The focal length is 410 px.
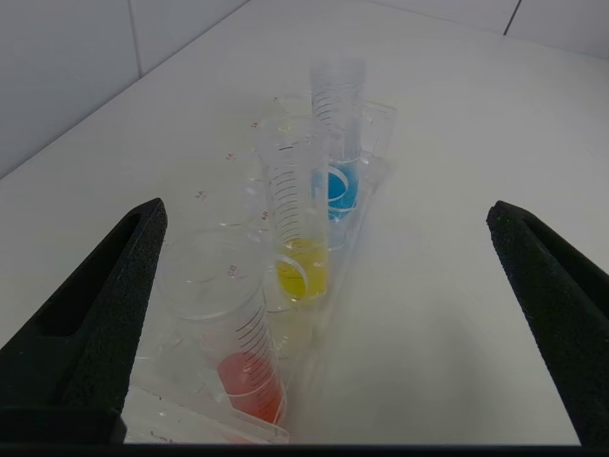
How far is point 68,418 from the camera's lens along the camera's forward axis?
58 millimetres

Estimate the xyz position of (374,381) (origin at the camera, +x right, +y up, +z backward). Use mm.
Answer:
(39, -86, -232)

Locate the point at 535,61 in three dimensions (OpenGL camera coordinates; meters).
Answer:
(0.328, 0.237, -0.584)

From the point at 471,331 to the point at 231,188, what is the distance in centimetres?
19.9

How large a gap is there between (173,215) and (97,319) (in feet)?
0.744

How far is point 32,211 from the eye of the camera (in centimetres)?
27.7

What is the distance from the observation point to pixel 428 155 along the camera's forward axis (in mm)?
391

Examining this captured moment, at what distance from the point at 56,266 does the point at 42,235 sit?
0.031m

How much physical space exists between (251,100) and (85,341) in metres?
0.373

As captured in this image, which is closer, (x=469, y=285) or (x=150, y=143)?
(x=469, y=285)

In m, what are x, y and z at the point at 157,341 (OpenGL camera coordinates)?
(-0.082, -0.063, -0.226)

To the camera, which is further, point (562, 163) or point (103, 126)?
point (562, 163)

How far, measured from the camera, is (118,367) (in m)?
0.084

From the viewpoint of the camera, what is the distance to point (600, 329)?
0.076 m

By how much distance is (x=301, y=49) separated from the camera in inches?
20.07

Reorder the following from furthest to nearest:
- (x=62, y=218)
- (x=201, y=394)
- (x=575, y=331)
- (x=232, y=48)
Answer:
1. (x=232, y=48)
2. (x=62, y=218)
3. (x=201, y=394)
4. (x=575, y=331)

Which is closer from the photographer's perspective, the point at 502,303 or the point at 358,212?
the point at 502,303

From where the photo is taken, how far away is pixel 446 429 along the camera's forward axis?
0.220 metres

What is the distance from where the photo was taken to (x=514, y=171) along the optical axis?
0.392 metres

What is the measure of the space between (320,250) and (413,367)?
92mm

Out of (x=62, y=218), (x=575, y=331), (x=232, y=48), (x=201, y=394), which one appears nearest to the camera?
(x=575, y=331)

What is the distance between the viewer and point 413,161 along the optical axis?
0.381 m

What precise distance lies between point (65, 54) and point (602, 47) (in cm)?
71.4
